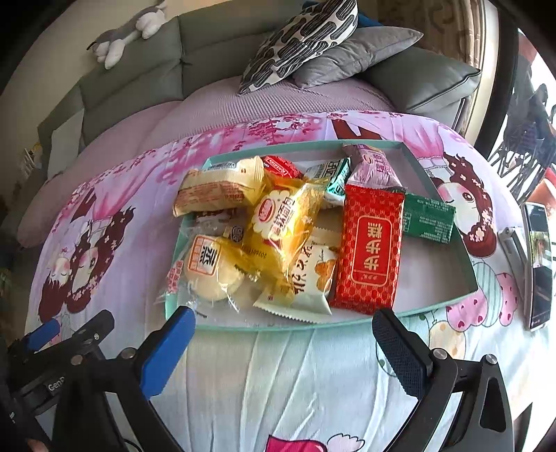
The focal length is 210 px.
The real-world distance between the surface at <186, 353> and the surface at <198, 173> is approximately 179mm.
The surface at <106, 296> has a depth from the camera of 219mm.
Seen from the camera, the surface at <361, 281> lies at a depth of 170mm.
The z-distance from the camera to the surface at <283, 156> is 288mm.
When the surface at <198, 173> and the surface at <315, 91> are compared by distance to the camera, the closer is the surface at <198, 173>.
